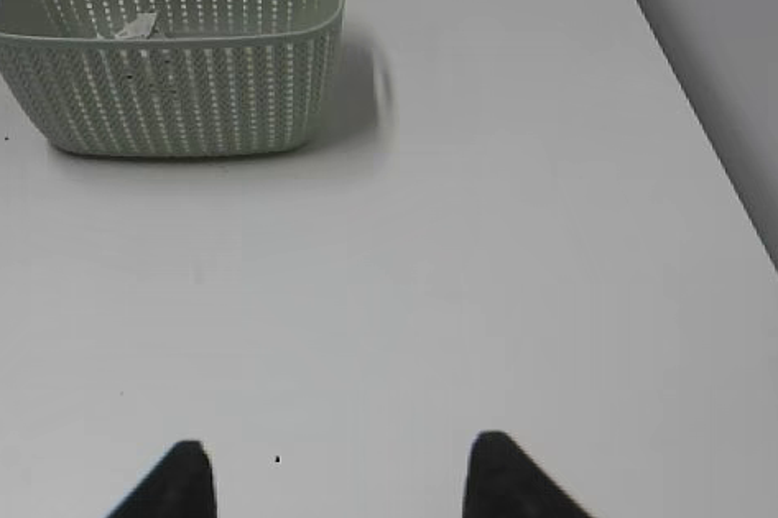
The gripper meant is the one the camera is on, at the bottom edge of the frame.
Tell me the distance between the camera and the basket at 129,63. Tell me briefly.
About 431 mm from the camera.
What planar nudge makes the fingers point straight at the basket at 129,63? Tell me briefly.
Approximately 107 mm left and 26 mm up.
